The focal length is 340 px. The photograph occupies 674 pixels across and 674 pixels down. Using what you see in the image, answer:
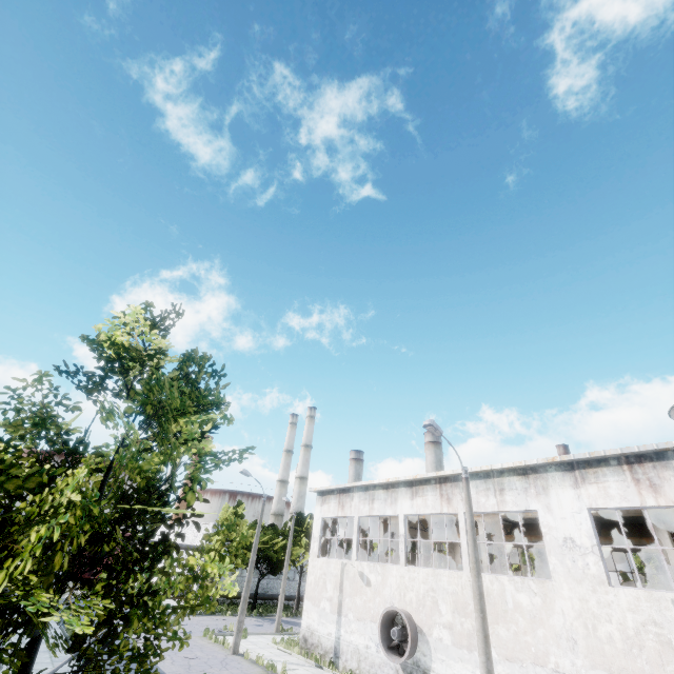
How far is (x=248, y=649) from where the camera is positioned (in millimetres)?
20047

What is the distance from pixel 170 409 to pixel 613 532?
116ft

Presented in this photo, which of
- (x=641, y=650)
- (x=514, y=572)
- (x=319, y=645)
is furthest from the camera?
(x=514, y=572)

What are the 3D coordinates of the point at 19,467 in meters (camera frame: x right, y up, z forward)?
(-3.69, -1.51, 3.91)

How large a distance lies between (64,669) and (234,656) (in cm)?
879

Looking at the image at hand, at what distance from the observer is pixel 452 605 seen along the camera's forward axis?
643 inches

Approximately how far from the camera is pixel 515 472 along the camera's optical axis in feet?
54.8

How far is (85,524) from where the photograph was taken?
12.3 ft

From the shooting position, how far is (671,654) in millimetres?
10828

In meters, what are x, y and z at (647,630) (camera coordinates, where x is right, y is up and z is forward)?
(10.50, -9.93, 11.41)

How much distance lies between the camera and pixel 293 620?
34.1 metres

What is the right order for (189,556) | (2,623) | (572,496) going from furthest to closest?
1. (572,496)
2. (189,556)
3. (2,623)

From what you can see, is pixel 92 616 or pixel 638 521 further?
pixel 638 521

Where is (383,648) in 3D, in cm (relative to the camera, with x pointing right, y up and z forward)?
(241, -1602, 1734)

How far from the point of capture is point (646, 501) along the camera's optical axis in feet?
41.8

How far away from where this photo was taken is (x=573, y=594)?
13.2 metres

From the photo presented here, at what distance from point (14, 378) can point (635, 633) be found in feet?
62.1

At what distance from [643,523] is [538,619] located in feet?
63.1

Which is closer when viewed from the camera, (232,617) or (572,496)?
(572,496)

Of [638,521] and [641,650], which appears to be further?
[638,521]

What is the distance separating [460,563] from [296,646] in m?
19.2

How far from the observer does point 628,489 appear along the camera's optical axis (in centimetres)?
1328

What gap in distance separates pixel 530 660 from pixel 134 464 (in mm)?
17389
